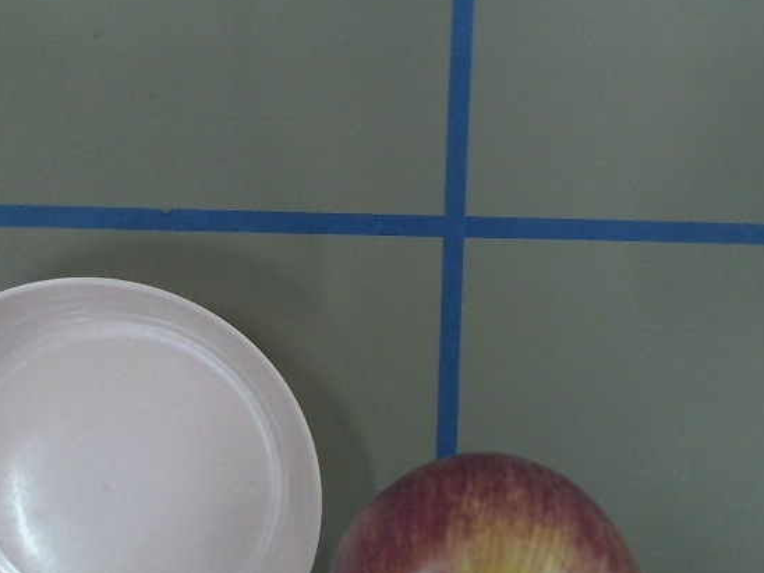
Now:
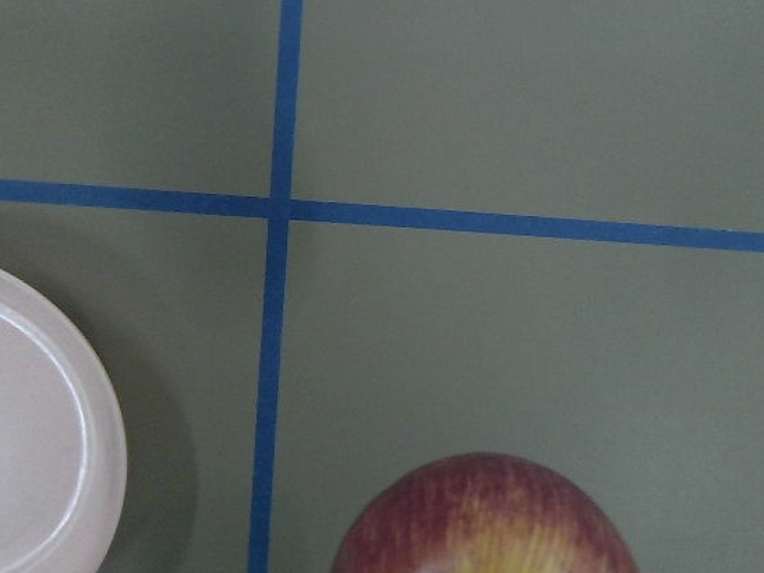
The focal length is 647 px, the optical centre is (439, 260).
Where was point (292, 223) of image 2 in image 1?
[466, 241]
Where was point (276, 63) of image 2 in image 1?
[448, 78]
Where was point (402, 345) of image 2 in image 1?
[583, 361]
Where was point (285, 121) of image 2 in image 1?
[458, 137]
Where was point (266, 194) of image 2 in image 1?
[442, 212]
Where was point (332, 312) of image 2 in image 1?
[511, 331]
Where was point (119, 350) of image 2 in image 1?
[298, 379]
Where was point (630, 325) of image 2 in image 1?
out of view
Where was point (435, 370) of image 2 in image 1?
[618, 385]
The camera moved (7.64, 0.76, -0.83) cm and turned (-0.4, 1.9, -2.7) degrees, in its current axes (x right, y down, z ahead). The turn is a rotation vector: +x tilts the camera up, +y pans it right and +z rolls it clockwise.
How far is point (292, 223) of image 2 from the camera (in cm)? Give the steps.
Same point in image 1: (466, 241)
Lens distortion: small
With the camera's turn undone = (466, 241) rotated by (0.4, -1.9, 2.7) degrees = (446, 237)
Disparity in x = 446 - 292 = 154 px
Pixels from centre = 446 - 439 = 7 px
Depth = (focal length × move right - pixels from centre × move ahead) / disparity = (647 × 7.64 - 7 × (-0.83)) / 154 = (4943.08 - (-5.81)) / 154 = 4948.89 / 154 = 32.1 cm
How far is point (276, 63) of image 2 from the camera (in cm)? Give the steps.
Same point in image 1: (448, 78)
Lens distortion: small
With the camera's turn undone = (448, 78) rotated by (0.4, -1.9, 2.7) degrees = (435, 73)
Disparity in x = 435 - 276 = 159 px
Pixels from centre = 435 - 439 = -4 px
Depth = (focal length × move right - pixels from centre × move ahead) / disparity = (647 × 7.64 - (-4) × (-0.83)) / 159 = (4943.08 - 3.32) / 159 = 4939.76 / 159 = 31.1 cm
